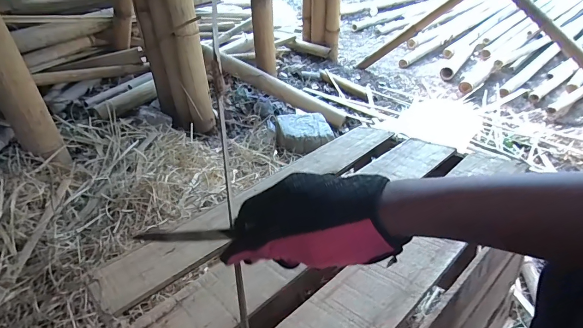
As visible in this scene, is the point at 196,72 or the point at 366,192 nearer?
the point at 366,192

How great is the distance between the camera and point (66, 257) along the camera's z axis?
2.707 feet

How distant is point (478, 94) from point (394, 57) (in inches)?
26.69

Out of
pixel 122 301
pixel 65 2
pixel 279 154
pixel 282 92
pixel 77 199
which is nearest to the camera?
pixel 122 301

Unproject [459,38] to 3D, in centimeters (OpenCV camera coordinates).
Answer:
(110.9, -82.8, 240.7)

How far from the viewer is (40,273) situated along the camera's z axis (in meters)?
0.809

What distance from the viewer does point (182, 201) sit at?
998 millimetres

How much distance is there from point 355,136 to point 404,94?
1116mm

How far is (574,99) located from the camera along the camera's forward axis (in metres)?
1.650

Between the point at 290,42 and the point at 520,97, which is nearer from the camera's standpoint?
the point at 520,97

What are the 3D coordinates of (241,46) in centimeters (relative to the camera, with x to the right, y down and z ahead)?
(-24.2, -57.3, 177.6)

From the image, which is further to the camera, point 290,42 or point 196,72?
point 290,42

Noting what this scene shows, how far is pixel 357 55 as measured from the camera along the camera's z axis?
7.582 ft

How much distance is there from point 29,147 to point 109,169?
0.209 meters

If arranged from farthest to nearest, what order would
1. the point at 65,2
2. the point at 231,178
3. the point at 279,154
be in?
the point at 65,2 → the point at 279,154 → the point at 231,178

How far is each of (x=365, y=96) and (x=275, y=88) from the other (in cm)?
42.8

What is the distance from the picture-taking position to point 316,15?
1.977 m

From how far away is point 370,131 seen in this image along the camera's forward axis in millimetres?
756

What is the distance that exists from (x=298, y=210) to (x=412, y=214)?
90mm

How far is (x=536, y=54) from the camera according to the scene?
7.042 feet

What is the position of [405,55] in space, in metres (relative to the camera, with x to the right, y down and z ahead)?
(0.736, -0.700, 2.346)

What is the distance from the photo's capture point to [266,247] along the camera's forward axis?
0.963 feet

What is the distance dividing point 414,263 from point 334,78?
1.481 metres
